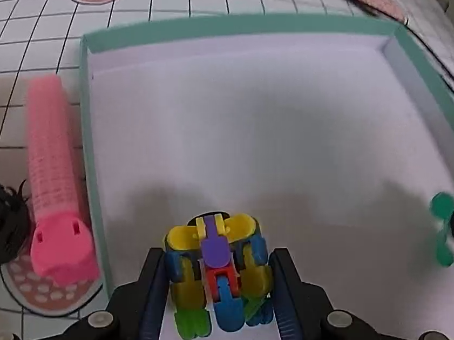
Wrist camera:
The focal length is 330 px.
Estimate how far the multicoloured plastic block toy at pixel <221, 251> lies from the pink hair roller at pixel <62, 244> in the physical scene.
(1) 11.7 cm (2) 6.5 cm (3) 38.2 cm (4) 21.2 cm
2

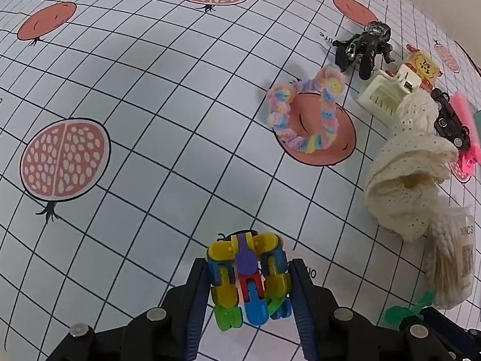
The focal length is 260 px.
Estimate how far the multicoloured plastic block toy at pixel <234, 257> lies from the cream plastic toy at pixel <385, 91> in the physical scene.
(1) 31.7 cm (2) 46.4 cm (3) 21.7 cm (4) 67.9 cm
3

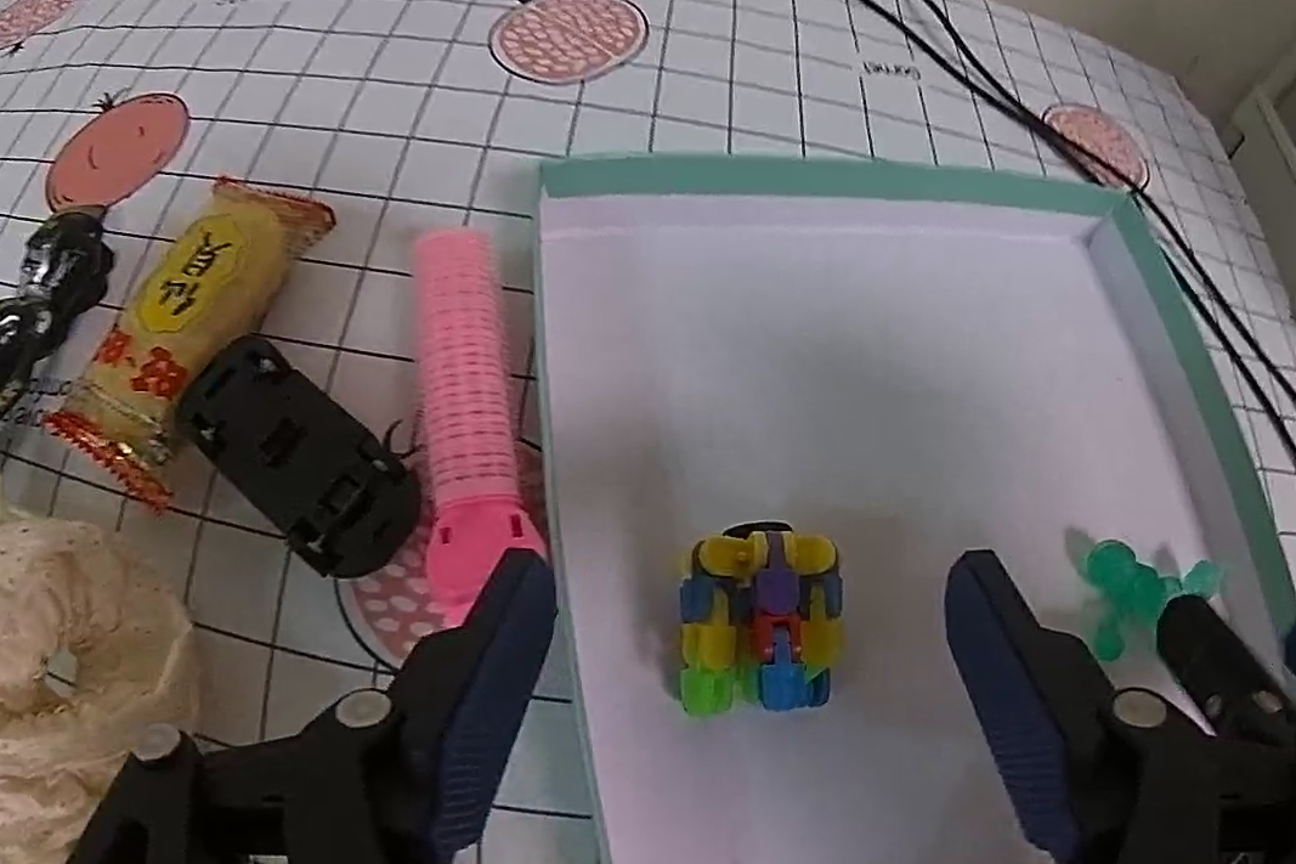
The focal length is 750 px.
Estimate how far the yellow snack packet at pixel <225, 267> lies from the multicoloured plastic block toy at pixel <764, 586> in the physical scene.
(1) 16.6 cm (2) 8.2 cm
1

